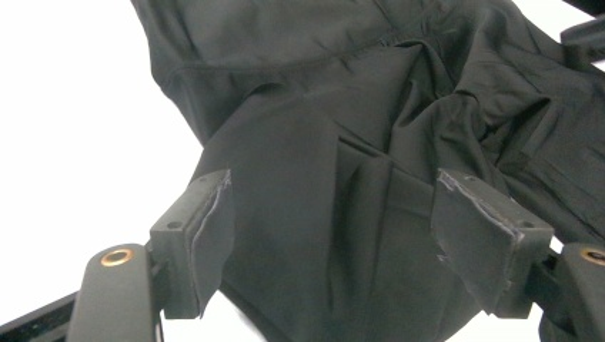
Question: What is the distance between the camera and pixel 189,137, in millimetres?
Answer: roughly 170 millimetres

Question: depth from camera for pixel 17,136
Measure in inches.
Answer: roughly 5.9 inches

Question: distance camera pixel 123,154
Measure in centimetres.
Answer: roughly 15.6 centimetres

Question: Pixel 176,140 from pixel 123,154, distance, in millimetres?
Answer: roughly 26 millimetres

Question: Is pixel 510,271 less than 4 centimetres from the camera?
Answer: no

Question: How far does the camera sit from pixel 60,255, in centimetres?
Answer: roughly 12.6 centimetres

